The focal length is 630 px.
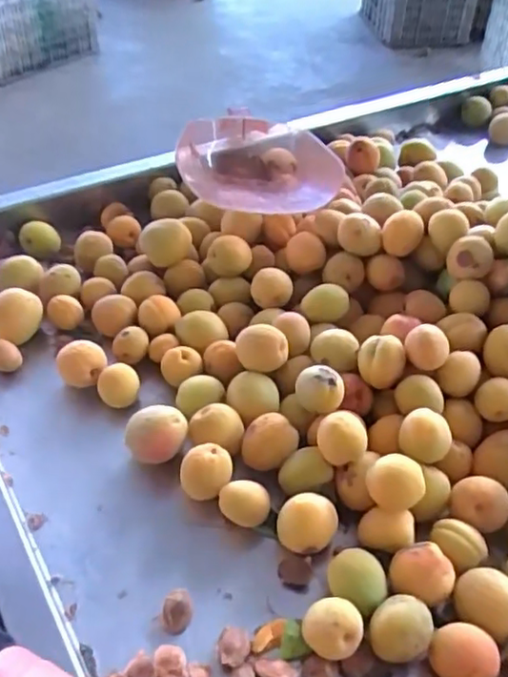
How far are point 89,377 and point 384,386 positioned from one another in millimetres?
235

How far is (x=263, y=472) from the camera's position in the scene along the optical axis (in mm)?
449

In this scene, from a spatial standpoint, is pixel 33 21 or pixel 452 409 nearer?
pixel 452 409

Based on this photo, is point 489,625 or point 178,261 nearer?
point 489,625

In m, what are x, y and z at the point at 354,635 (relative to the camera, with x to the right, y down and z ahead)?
(0.055, 0.164, 0.350)

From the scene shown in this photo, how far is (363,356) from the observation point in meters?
0.48

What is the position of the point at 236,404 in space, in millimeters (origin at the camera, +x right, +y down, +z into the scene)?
(-13, 50, 477)

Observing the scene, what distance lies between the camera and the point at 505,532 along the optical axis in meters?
0.42

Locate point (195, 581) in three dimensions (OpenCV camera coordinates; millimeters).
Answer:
(-37, 155, 400)

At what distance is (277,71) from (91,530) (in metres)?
2.32

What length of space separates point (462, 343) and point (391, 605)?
220mm

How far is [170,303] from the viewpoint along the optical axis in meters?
0.56

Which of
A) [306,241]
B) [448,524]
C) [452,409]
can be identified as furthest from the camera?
[306,241]

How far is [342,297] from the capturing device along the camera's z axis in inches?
20.96

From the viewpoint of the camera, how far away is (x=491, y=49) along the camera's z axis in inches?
82.08

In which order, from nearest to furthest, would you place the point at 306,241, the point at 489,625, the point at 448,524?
the point at 489,625
the point at 448,524
the point at 306,241

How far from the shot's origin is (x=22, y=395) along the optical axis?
0.52 metres

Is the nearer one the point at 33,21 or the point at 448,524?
the point at 448,524

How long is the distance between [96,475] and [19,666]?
0.664 ft

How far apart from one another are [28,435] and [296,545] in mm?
224

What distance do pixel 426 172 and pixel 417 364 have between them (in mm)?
326

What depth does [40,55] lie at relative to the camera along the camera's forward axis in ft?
7.59

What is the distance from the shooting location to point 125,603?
0.39m
